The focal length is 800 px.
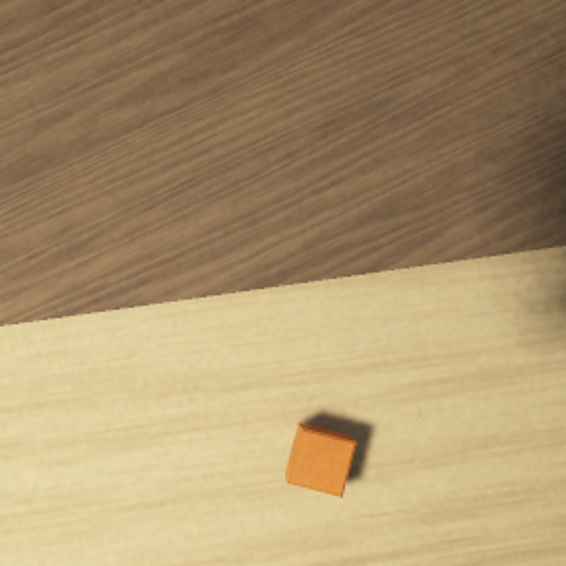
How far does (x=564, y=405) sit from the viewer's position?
0.394 m

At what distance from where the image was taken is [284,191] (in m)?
0.396

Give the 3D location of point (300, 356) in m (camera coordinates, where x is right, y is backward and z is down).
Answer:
(0.009, -0.391, 0.036)

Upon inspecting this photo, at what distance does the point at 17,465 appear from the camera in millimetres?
382

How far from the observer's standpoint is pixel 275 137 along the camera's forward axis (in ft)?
1.306

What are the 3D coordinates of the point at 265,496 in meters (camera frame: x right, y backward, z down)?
(-0.009, -0.385, 0.105)

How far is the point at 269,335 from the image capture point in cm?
39.1

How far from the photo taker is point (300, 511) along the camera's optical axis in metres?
0.385

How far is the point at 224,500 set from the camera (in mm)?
384

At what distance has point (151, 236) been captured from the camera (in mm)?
392
